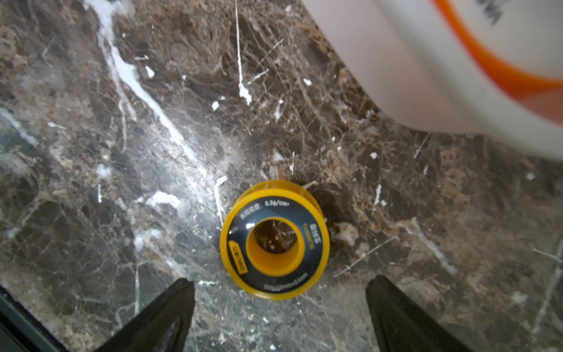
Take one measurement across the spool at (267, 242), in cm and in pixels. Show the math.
Real size ≈ 5.3 cm
Opposite edges: (221, 256), (325, 225)
Size in pixels = √((325 - 221)² + (256 - 225)²) = 109 px
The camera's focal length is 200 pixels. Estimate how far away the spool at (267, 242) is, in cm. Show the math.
Depth = focal length · real size / size in pixels = 200 · 5.3 / 109 = 9.7 cm
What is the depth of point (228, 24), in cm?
10.2
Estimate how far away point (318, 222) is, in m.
0.095
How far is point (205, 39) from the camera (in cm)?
10.3
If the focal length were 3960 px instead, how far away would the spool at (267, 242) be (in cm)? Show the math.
Depth = focal length · real size / size in pixels = 3960 · 5.3 / 109 = 192.6 cm
